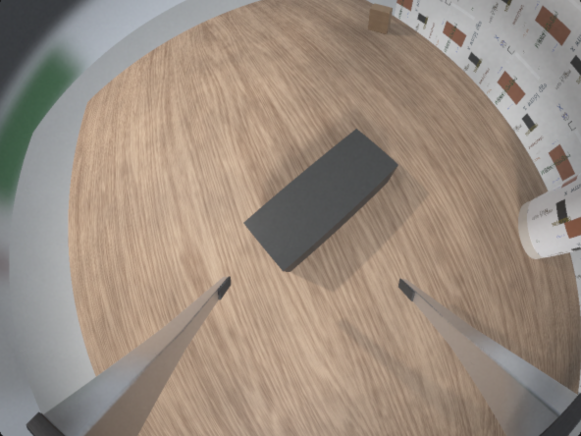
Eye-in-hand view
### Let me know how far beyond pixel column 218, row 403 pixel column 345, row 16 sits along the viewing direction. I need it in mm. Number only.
113

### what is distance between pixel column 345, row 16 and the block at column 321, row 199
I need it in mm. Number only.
355

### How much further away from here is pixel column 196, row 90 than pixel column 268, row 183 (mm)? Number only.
52

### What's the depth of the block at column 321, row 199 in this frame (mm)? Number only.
152

